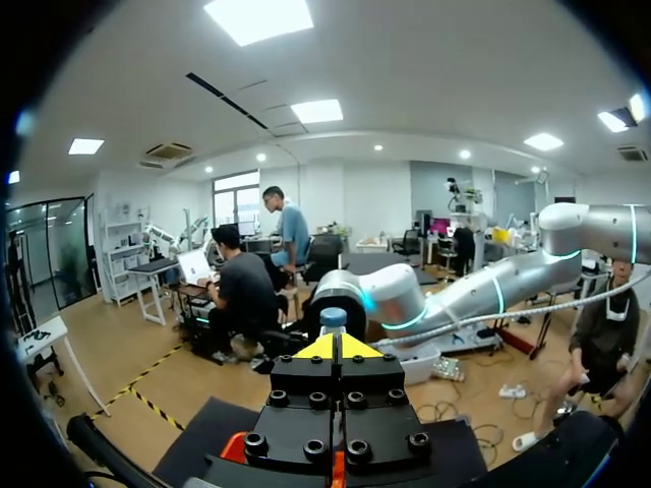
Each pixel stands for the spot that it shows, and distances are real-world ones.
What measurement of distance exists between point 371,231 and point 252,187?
3.238 m

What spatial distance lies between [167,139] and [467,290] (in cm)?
376.4

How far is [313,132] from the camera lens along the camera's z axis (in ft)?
10.289

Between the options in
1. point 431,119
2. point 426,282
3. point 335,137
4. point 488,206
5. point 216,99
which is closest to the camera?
point 426,282

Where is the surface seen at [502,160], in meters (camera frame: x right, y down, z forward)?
(3.713, -2.105, 3.396)

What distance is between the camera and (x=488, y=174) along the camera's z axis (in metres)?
4.349

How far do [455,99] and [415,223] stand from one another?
3264 mm

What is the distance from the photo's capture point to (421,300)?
14.99 inches

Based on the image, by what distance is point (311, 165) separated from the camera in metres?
4.718

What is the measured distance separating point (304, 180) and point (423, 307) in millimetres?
5009

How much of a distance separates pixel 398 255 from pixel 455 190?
955mm

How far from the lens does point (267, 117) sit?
2.403 meters

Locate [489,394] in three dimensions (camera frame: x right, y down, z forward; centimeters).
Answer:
(114.1, 104.6, 103.8)

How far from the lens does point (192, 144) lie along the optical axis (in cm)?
268.3

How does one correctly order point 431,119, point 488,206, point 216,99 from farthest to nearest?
point 488,206
point 431,119
point 216,99

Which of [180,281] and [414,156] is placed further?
[414,156]

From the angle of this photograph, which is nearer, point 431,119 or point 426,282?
point 426,282

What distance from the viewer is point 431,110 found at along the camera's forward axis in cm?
218.2

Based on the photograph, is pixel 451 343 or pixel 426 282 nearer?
pixel 426 282

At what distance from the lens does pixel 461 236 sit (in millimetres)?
3686

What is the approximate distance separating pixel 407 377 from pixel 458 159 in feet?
15.302

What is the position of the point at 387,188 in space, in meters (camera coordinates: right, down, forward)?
(1.181, -1.533, 4.768)

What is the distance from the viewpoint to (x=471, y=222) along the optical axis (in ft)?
5.855
